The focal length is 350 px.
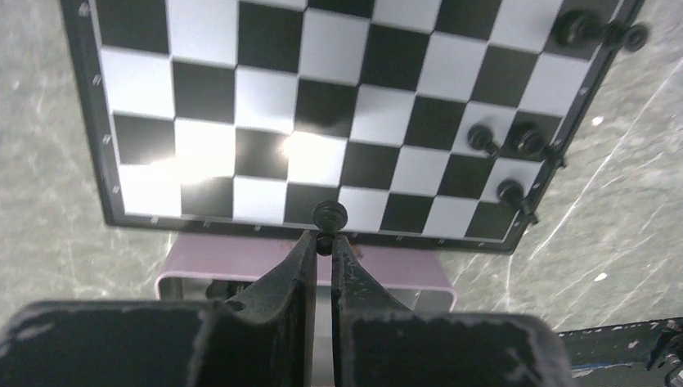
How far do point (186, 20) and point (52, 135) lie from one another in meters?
0.11

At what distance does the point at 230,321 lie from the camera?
3.7cm

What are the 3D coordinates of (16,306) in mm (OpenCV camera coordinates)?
(-246, 86, 265)

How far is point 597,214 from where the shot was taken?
0.905ft

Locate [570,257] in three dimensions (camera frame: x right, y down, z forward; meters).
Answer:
(0.195, 0.054, 0.297)

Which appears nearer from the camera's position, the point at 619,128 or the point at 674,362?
the point at 619,128

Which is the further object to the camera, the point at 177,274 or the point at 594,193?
the point at 594,193

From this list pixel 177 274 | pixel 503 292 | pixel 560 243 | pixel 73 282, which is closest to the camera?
pixel 177 274

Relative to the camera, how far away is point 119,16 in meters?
0.16

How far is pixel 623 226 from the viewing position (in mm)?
285

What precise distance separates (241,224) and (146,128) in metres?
0.08

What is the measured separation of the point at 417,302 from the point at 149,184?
0.22m

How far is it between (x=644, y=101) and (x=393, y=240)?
18.9cm

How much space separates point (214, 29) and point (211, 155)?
0.07 metres

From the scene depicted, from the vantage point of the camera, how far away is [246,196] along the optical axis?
0.22 meters

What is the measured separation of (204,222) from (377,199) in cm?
11.1

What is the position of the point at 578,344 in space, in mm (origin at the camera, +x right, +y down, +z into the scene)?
(247, 158, 362)

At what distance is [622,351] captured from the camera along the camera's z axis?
1.232ft

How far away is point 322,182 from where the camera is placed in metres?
0.22

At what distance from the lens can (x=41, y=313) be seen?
0.109 feet

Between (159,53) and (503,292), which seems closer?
(159,53)

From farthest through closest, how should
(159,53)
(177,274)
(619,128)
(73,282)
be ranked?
1. (73,282)
2. (619,128)
3. (177,274)
4. (159,53)

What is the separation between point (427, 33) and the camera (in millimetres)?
180
